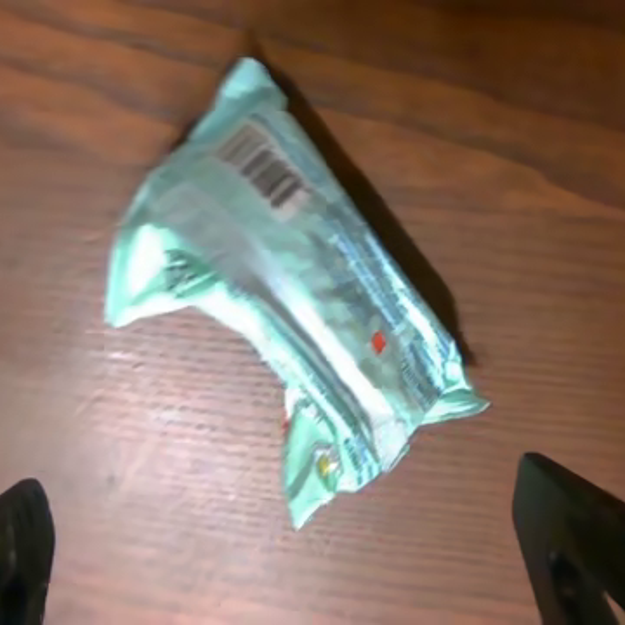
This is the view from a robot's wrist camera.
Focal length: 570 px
- the green packet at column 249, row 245 fingertip range: 7.0 centimeters.
- move to the small barcode at column 249, row 153 in tool frame: 0.5 centimeters left; 4.7 centimeters up; 7.9 centimeters forward.
